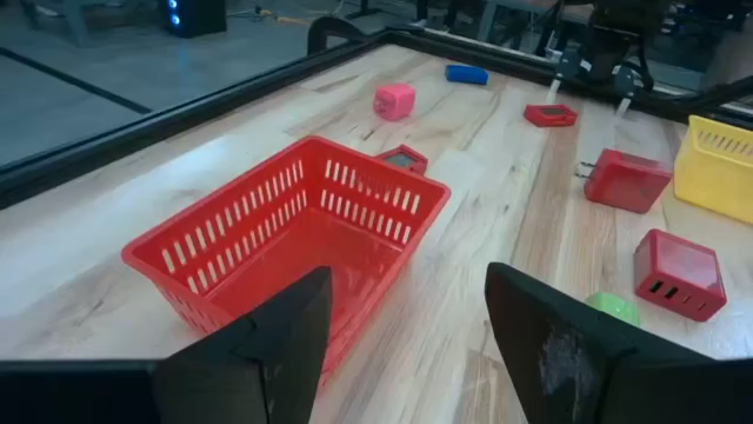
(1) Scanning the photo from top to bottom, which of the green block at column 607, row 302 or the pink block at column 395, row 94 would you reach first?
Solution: the pink block
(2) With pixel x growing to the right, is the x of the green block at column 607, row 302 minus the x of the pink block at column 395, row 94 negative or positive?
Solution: positive
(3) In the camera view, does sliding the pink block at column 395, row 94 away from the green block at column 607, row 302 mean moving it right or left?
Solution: left
